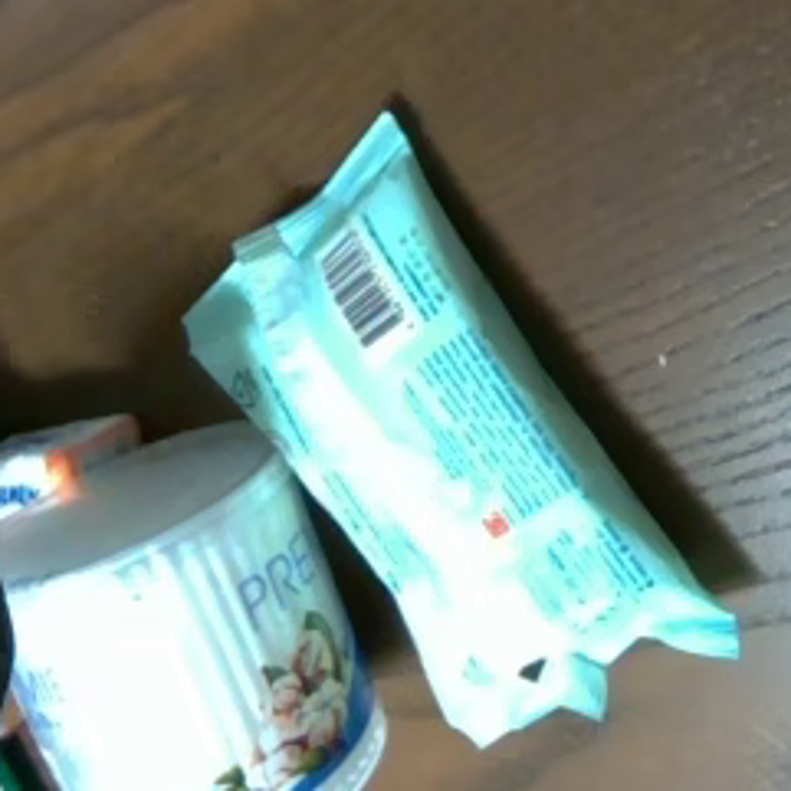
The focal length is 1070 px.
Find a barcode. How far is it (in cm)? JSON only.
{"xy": [372, 310], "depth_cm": 23.1}
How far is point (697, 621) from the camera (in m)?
0.220
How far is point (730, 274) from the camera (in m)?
0.212
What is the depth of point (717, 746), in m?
0.246
